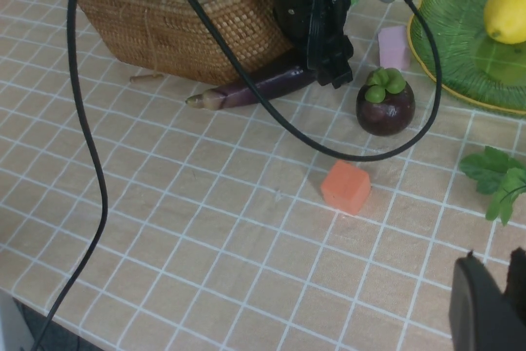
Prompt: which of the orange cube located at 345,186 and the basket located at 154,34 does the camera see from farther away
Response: basket

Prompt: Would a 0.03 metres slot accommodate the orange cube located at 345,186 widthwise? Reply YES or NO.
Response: NO

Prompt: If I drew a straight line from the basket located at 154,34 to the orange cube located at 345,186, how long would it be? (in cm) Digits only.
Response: 29.6

